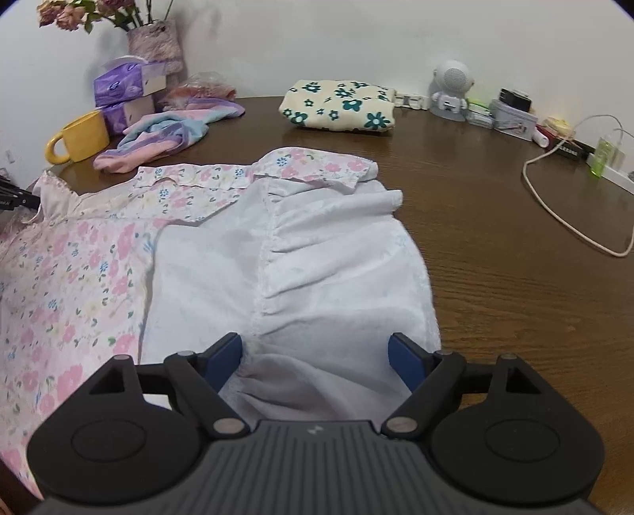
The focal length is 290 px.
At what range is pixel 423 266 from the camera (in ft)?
0.603

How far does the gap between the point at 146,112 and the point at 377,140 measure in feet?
1.619

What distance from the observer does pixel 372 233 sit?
197 mm

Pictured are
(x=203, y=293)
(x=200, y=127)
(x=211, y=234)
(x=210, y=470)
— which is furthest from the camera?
(x=200, y=127)

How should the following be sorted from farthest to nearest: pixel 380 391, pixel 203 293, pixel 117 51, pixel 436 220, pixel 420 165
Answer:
pixel 117 51, pixel 420 165, pixel 436 220, pixel 203 293, pixel 380 391

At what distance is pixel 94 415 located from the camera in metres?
0.049

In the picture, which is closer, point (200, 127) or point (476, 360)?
point (476, 360)

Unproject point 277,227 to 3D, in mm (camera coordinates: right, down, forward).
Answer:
(-29, -31, 215)

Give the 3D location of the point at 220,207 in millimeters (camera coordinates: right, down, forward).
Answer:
(-87, -56, 254)

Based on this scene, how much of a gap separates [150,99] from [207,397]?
0.676 metres

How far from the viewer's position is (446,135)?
16.83 inches

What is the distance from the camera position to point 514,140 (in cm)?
46.9

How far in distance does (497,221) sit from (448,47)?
48.3 cm

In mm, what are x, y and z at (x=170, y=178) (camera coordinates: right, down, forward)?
(-165, -102, 295)

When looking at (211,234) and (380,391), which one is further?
(211,234)

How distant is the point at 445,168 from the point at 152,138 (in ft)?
1.345

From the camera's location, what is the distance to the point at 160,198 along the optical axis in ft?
0.886

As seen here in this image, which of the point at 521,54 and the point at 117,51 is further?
the point at 117,51

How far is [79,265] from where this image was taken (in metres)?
0.202

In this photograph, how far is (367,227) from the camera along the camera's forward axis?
0.659 feet

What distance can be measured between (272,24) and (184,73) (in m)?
0.260

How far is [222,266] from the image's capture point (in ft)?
0.637

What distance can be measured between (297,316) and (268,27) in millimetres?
668
